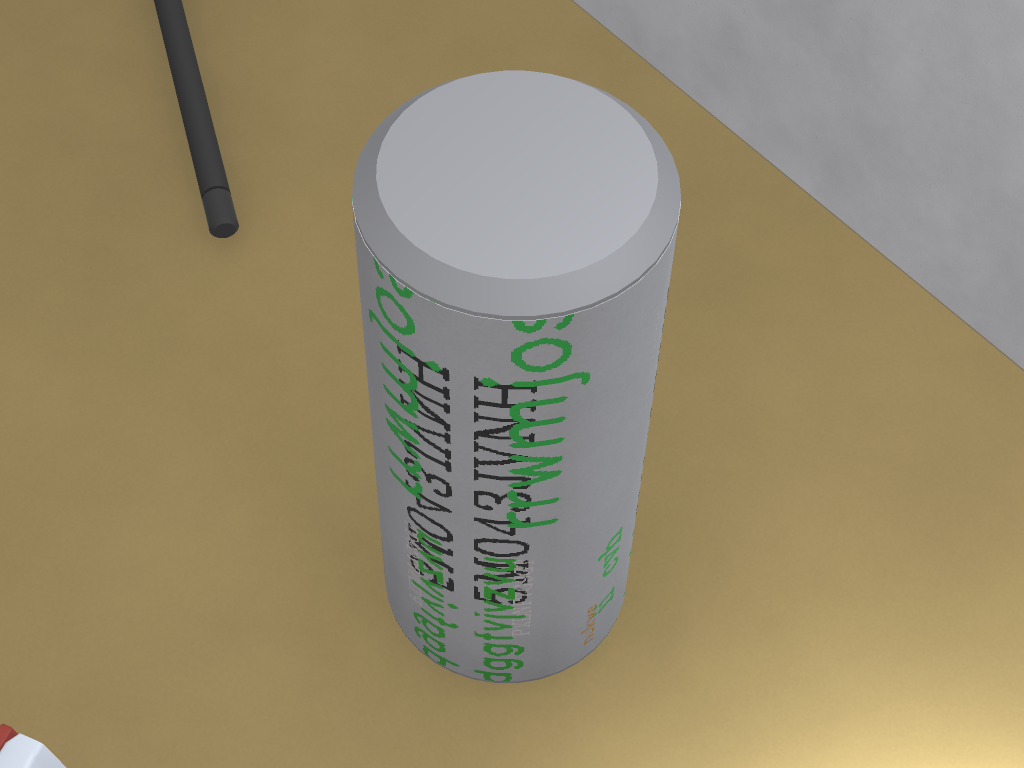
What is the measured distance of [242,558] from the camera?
0.386 metres

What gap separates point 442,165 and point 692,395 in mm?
154

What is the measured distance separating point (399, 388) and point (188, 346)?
14.2 centimetres

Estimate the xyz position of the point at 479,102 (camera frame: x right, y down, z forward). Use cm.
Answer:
(-0.5, -4.6, 28.3)

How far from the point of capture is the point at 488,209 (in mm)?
270

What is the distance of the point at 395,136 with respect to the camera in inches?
10.97

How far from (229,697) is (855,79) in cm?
63.0

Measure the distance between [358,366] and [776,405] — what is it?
101mm

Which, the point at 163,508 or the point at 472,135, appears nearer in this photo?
the point at 472,135

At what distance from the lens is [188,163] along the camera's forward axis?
1.495 ft

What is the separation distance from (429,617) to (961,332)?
16.0cm

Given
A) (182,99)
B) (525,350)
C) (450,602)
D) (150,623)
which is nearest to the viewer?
(525,350)

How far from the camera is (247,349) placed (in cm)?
42.0

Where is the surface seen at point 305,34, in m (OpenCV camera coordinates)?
(-0.058, -0.098, 0.485)

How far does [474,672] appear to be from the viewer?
362 millimetres

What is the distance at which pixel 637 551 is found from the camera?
38.9 centimetres

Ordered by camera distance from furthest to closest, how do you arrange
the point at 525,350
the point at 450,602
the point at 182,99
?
1. the point at 182,99
2. the point at 450,602
3. the point at 525,350

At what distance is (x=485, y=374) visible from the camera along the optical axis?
275 mm

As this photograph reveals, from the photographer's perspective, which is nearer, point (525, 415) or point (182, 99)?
point (525, 415)

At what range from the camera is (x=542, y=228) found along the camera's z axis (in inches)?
10.54

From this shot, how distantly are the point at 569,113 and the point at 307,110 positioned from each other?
0.652ft

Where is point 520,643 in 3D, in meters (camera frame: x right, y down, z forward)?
(0.002, 0.053, 0.350)

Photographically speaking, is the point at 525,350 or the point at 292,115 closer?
the point at 525,350
